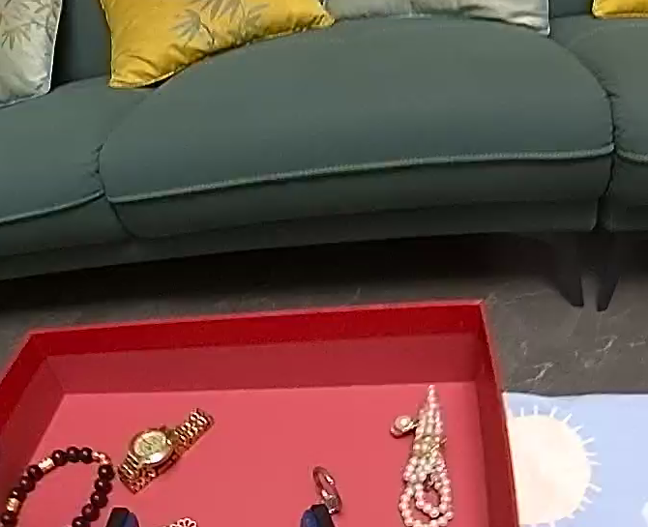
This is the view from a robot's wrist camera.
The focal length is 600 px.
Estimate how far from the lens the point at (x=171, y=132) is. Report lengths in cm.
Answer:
Maybe 80.2 centimetres.
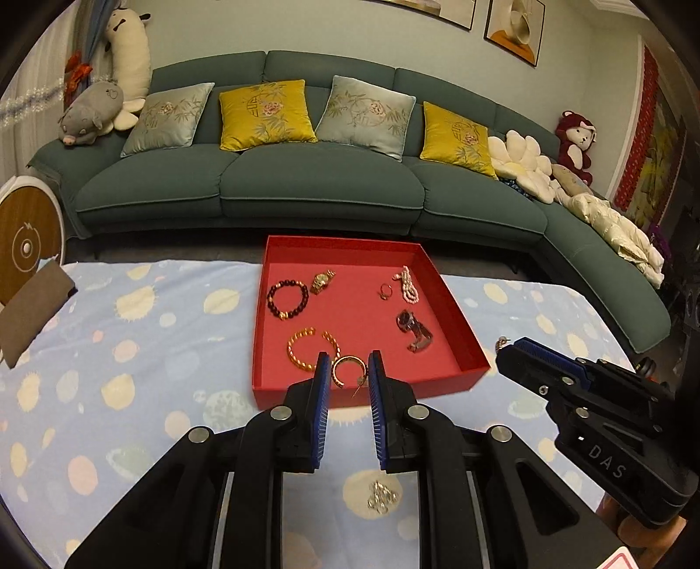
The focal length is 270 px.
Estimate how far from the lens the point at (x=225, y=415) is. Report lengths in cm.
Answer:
Maybe 22.4 centimetres.
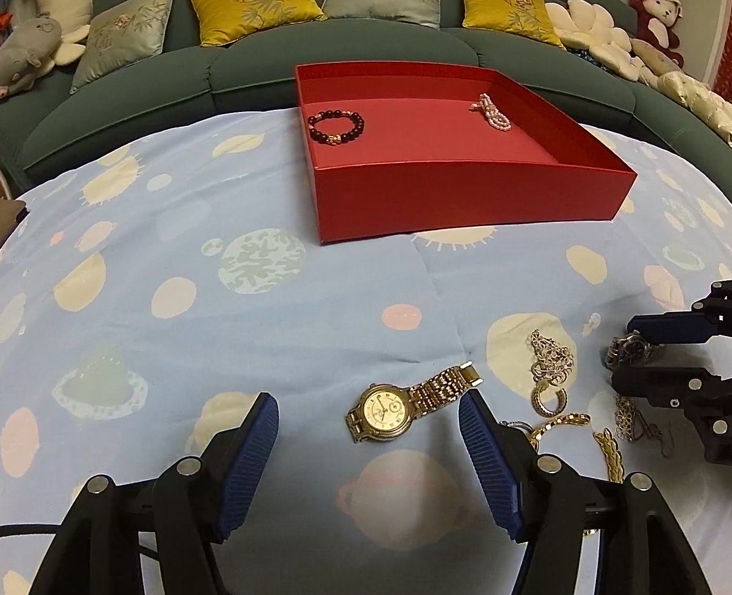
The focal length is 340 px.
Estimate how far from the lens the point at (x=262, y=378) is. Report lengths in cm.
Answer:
Maybe 14.2 centimetres.
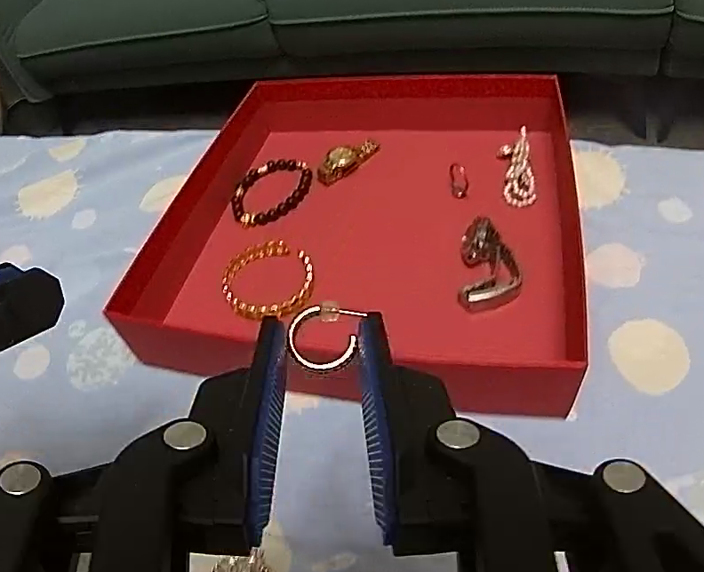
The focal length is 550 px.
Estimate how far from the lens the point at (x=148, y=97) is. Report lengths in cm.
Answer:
Maybe 140.9 centimetres.
